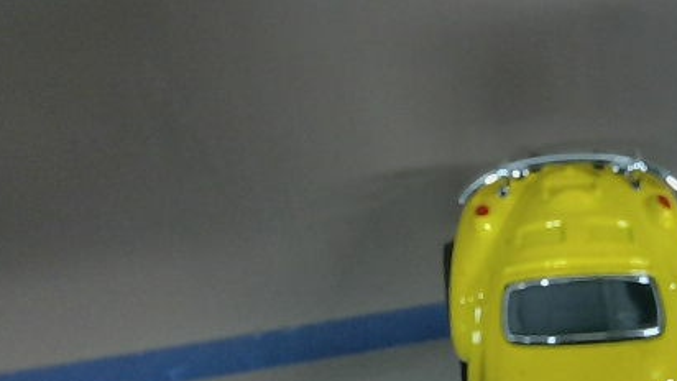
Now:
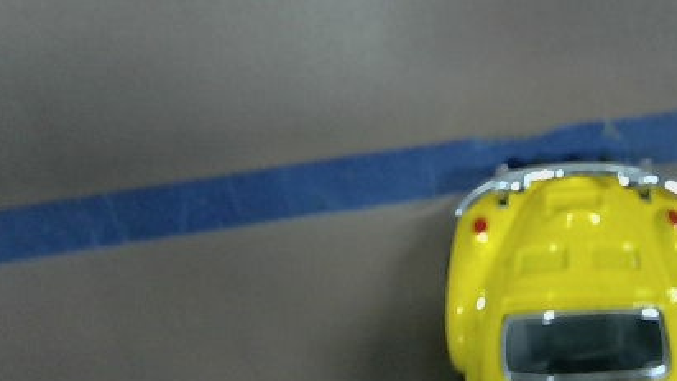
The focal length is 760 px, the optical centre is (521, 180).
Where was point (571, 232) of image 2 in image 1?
moved
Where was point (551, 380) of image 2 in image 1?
moved
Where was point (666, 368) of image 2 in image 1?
moved
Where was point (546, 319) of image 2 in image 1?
moved
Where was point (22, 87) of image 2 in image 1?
out of view
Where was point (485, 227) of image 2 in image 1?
moved
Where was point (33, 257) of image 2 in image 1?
out of view
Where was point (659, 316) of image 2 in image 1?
moved
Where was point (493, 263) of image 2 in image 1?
moved
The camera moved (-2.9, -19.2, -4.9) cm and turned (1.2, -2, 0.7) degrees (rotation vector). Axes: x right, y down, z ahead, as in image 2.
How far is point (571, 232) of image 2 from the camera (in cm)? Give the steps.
In image 1: it moved, so can't triangulate
Depth ≈ 13.6 cm
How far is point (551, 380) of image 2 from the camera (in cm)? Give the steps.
In image 1: it moved, so can't triangulate
Depth ≈ 12.6 cm
